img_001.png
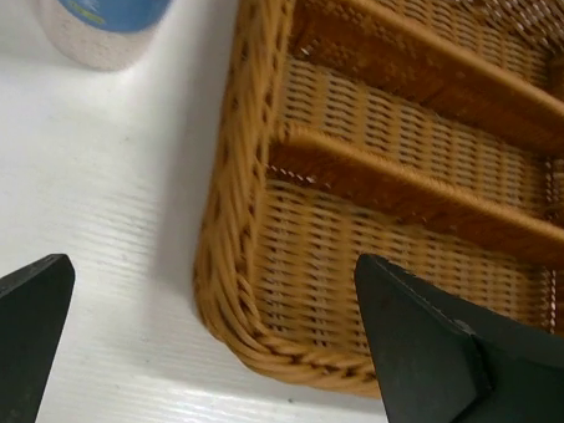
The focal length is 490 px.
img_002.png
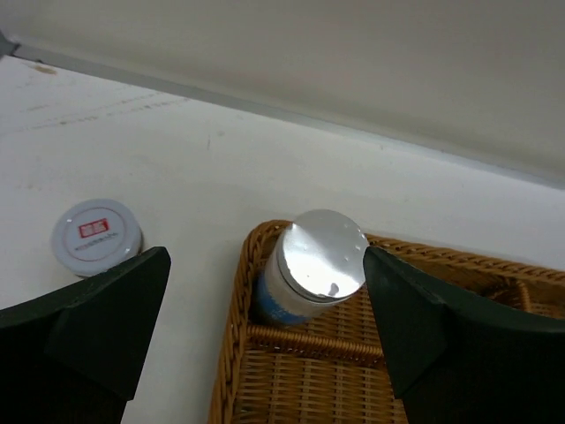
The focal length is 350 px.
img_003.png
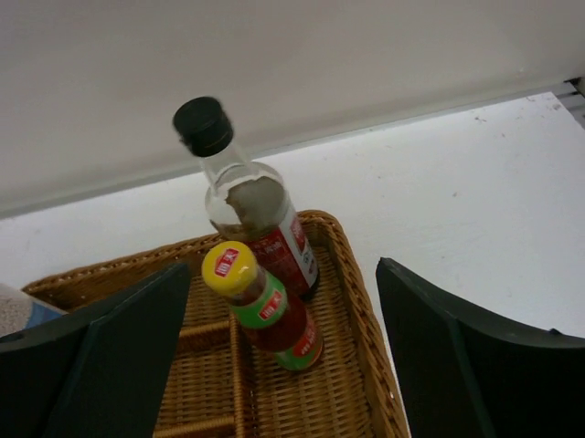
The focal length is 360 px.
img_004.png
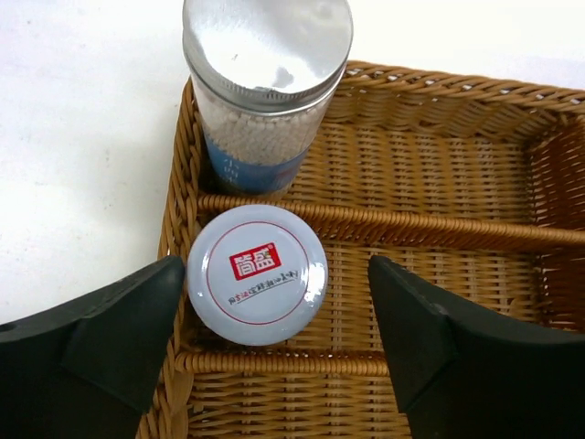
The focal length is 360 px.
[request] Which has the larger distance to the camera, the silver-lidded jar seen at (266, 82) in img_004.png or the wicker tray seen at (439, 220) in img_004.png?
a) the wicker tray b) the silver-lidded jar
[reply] a
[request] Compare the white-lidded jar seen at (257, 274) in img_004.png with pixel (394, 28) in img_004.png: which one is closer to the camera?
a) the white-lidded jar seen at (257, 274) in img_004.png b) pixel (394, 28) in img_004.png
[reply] a
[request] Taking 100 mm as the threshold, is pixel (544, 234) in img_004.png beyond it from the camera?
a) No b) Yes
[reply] b
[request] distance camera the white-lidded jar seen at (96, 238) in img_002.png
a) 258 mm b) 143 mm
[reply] a
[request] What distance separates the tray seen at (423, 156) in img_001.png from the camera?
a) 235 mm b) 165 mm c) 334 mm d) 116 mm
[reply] c
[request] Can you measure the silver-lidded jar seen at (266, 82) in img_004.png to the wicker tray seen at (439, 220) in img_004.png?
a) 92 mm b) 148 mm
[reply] b
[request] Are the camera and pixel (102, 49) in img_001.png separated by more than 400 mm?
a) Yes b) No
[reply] b
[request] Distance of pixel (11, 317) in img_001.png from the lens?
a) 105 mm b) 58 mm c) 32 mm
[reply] a
